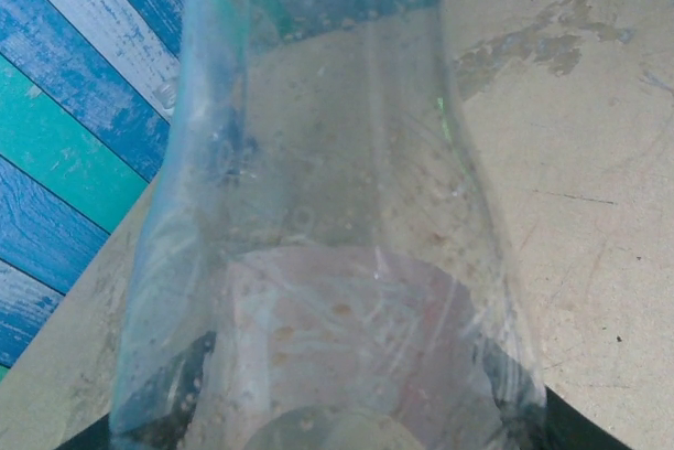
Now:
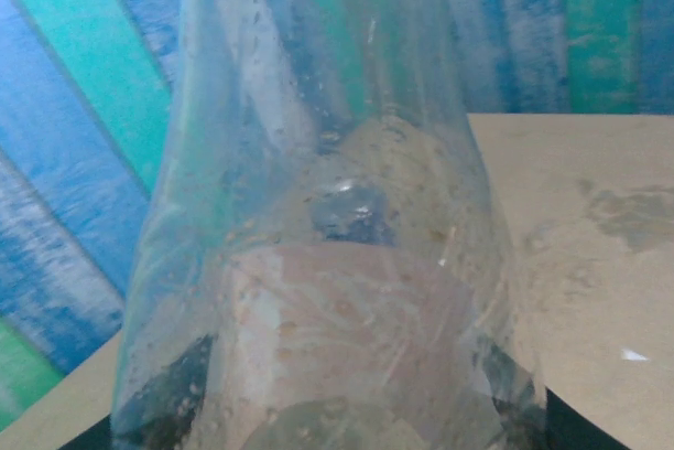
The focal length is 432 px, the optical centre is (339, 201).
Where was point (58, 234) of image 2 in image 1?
out of view
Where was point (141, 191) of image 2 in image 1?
[29, 180]
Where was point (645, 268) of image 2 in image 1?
[471, 110]
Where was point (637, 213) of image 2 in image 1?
[466, 68]
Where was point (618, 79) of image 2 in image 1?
out of view
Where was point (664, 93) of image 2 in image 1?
out of view
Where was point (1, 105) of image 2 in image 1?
out of view
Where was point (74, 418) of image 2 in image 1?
[26, 394]
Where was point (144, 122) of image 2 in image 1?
[7, 113]
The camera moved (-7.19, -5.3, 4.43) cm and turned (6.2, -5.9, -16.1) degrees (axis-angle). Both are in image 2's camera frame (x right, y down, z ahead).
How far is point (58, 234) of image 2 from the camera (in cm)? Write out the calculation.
In image 1: out of view, so can't triangulate
Estimated depth ≈ 46.1 cm
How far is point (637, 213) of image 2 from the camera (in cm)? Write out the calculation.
In image 1: (466, 68)
Lens distortion: small
Corrected for the turn = (466, 68) rotated by (-6.2, 5.9, 16.1) degrees = (538, 160)
Shift in x = 538 − 637 = -99 px
Pixels from centre = 538 − 339 = 199 px
Depth = (focal length × move right − pixels from centre × move ahead) / shift = (432 × (-7.19) − 199 × 4.43) / (-99) = (-3106.08 − 881.57) / (-99) = -3987.65 / (-99) = 40.3 cm
